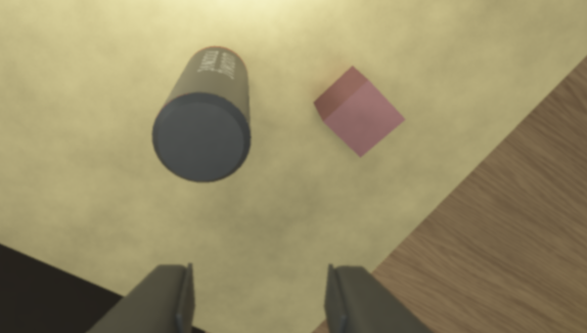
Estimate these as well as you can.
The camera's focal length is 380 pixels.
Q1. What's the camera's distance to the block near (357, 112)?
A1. 29.4 centimetres

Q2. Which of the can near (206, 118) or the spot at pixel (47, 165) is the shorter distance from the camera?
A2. the can near (206, 118)

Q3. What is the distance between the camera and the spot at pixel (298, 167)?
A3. 36.3 centimetres

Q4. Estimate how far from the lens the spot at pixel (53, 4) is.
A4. 26.8 centimetres

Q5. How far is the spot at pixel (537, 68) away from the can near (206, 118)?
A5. 30.3 centimetres

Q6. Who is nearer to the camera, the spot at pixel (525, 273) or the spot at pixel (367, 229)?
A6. the spot at pixel (367, 229)

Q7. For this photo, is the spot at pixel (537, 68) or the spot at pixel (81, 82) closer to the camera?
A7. the spot at pixel (81, 82)

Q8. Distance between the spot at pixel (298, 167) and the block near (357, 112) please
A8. 9.3 centimetres

